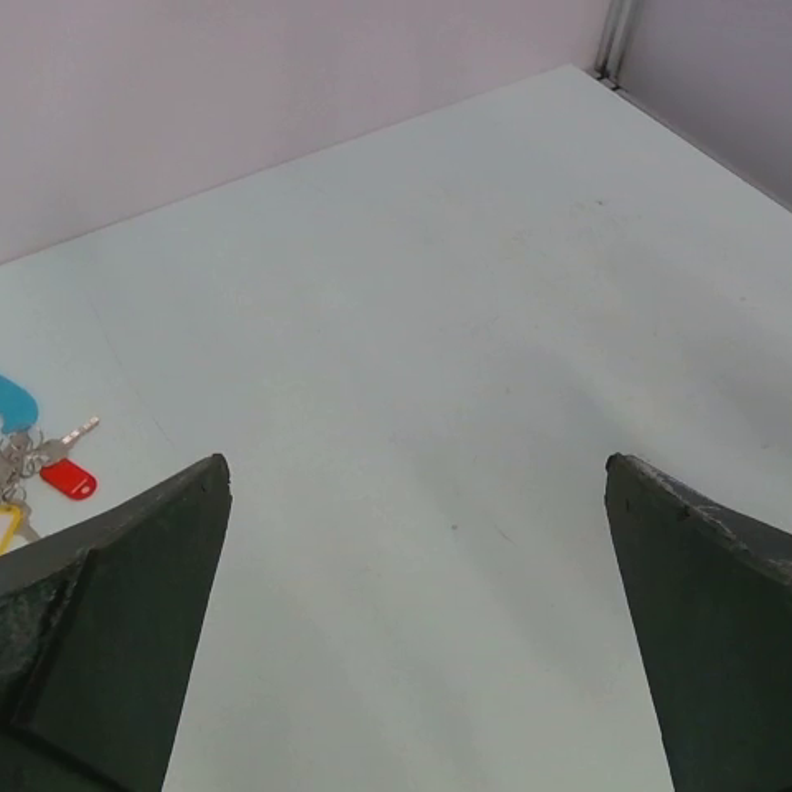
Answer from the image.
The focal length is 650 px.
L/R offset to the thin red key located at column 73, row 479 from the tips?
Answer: My estimate is 0.259 meters left.
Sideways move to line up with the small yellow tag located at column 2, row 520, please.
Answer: Around 0.299 meters left.
